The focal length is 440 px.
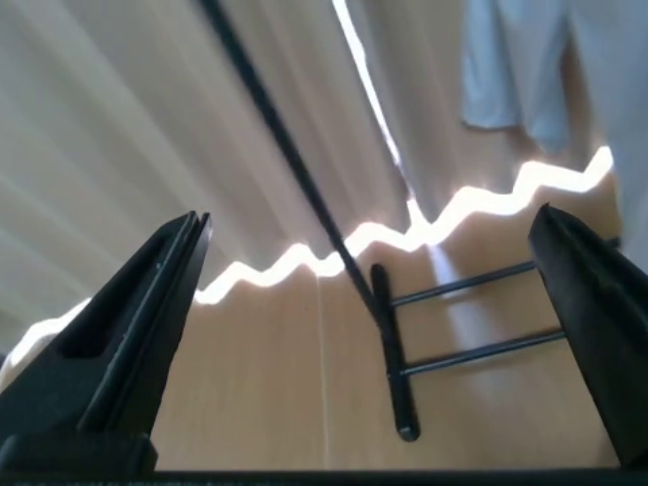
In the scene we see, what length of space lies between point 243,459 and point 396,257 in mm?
543

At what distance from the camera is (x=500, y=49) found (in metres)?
0.698

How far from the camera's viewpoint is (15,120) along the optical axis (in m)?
0.815

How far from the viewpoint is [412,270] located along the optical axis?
100.2 centimetres

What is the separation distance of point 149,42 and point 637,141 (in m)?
0.715

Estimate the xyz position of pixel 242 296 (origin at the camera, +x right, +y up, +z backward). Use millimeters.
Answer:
(-211, -138, -1146)

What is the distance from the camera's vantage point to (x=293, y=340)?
3.290ft

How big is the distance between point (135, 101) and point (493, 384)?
0.821 meters

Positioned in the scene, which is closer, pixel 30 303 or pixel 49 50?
pixel 49 50

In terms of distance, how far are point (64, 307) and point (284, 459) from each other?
78.2cm

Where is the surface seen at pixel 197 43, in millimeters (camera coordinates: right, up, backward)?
(-208, 329, -728)

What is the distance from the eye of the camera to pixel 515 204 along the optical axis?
1.001 m

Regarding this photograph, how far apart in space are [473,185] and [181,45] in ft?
2.226

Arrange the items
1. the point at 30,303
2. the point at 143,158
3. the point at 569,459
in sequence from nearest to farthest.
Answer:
the point at 569,459 → the point at 143,158 → the point at 30,303

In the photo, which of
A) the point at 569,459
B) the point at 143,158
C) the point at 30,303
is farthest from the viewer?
the point at 30,303

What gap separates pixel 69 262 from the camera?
1100mm

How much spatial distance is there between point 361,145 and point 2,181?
2.410ft

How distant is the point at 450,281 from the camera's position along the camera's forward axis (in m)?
0.948

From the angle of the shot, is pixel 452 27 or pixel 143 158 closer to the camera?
pixel 452 27

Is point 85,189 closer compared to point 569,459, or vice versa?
point 569,459

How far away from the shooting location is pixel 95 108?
823mm

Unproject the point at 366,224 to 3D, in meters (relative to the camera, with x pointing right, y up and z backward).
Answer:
(0.105, 0.046, -1.093)

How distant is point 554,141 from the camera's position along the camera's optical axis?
2.510 feet
